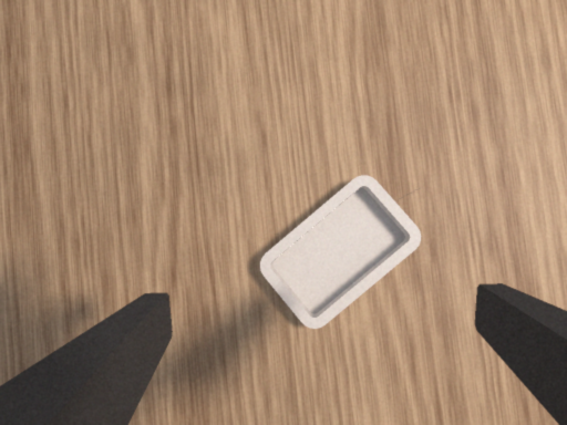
Q: In this picture, how far from the camera is the tray located at x=340, y=251?
A: 24.7 centimetres
Q: distance from camera to point x=206, y=377?
A: 25.2 centimetres
Q: Estimate the distance between the camera and point x=344, y=126.
A: 25.4 centimetres
Q: How far is point x=227, y=362 from where the picture was taken?
A: 25.2 centimetres
Q: How far off is the tray located at x=340, y=251 from point x=227, y=362?
A: 10.3 centimetres
Q: What is the distance between the camera and point x=135, y=82?
A: 26.9 centimetres
Q: Compute the depth of point x=545, y=112 in camera coordinates.
A: 24.4 centimetres
